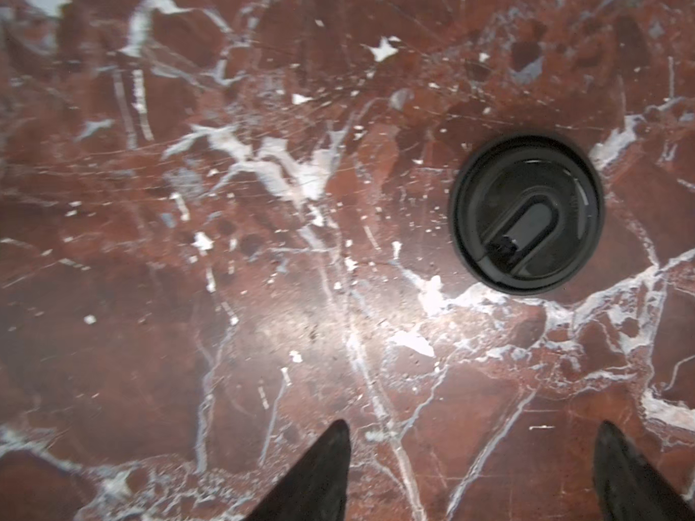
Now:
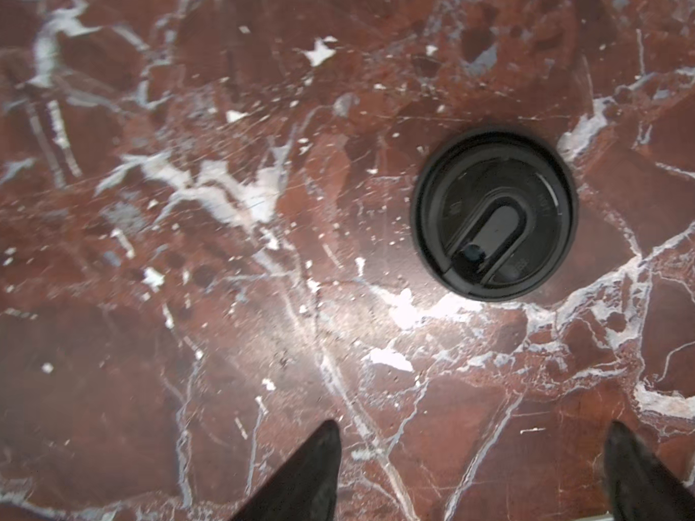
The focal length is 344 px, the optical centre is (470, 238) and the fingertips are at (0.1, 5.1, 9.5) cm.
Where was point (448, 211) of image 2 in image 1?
[488, 203]
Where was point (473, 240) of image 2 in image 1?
[507, 233]
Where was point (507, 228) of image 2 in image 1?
[539, 224]
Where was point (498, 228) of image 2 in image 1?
[532, 223]
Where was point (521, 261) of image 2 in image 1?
[549, 257]
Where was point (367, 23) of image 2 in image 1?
[429, 28]
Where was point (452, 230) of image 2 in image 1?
[489, 221]
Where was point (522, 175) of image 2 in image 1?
[558, 176]
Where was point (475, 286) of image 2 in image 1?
[506, 276]
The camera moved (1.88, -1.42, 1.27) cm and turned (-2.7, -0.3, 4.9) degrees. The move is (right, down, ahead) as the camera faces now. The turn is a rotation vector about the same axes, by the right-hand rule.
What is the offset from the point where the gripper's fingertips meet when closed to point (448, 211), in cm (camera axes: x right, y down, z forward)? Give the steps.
Same point in image 1: (488, 203)
Lens distortion: small
Corrected for the turn = (488, 203) rotated by (2.7, 0.3, -4.9) degrees = (486, 185)
Shift in x = 486 − 448 = 38 px
Pixels from centre = 486 − 470 = 16 px
Depth = (focal length × move right − pixels from centre × move ahead) / shift = (344 × 1.88 − 16 × 1.27) / 38 = (646.72 − 20.32) / 38 = 626.4 / 38 = 16.5 cm
Right of the camera = (x − centre x) × depth / focal length = (448 − 470) × 16.5 / 344 = -1.1 cm
Down from the camera = (y − centre y) × depth / focal length = (211 − 238) × 16.5 / 344 = -1.3 cm
From the fingertips = (right, down, depth) − fingertips = (-1.1, -1.3, 16.5) − (0.1, 5.1, 9.5) = (-1.2, -6.4, 7.0) cm
Would the fingertips close on that exact spot? no
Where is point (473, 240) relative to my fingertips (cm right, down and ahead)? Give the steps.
Same point in image 1: (507, 233)
Lens distortion: small
Corrected for the turn = (507, 233) rotated by (2.7, 0.3, -4.9) degrees = (508, 214)
Shift in x = 508 − 473 = 35 px
Pixels from centre = 508 − 470 = 38 px
Depth = (focal length × move right − pixels from centre × move ahead) / shift = (344 × 1.88 − 38 × 1.27) / 35 = (646.72 − 48.26) / 35 = 598.46 / 35 = 17.1 cm
Right of the camera = (x − centre x) × depth / focal length = (473 − 470) × 17.1 / 344 = 0.1 cm
Down from the camera = (y − centre y) × depth / focal length = (240 − 238) × 17.1 / 344 = 0.1 cm
From the fingertips = (right, down, depth) − fingertips = (0.1, 0.1, 17.1) − (0.1, 5.1, 9.5) = (0.0, -5.0, 7.6) cm
Would the fingertips close on that exact spot? no
